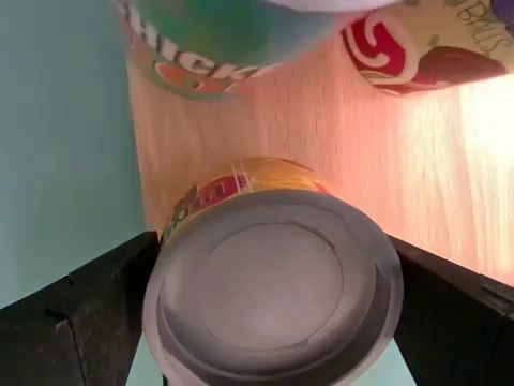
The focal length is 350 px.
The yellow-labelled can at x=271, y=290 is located 0.6 inches from the end effector's fingertips.
